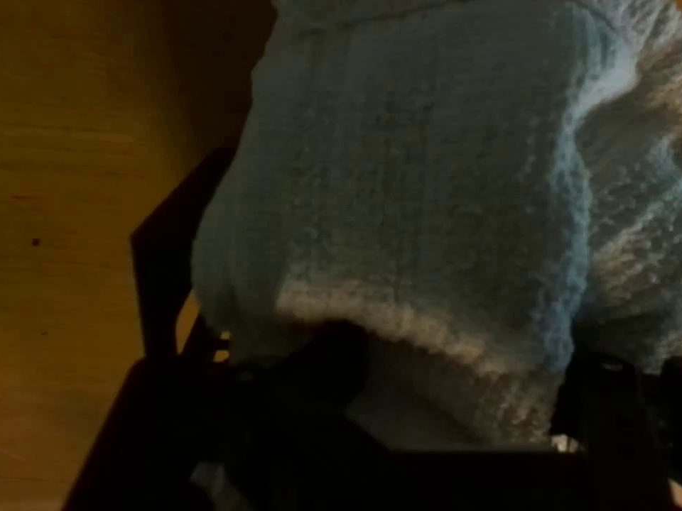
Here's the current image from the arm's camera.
Input: Give me the depth of the point at (70, 249). Use a full sentence.
Output: The estimated depth of the point at (70, 249) from the camera is 0.269 m.
Input: Camera-wise, the point at (96, 82) or the point at (544, 198), which is closer? Use a full sentence.
Output: Between the point at (96, 82) and the point at (544, 198), the one closer to the camera is the point at (544, 198).
Input: Camera distance of the point at (668, 270)? Use a full sentence.
Output: The point at (668, 270) is at a depth of 0.130 m.
Input: Is it the point at (121, 250) or the point at (380, 374) that's closer to the camera? Use a full sentence.
Output: Looking at the point at (121, 250) and the point at (380, 374), what sits nearer the lens is the point at (380, 374).
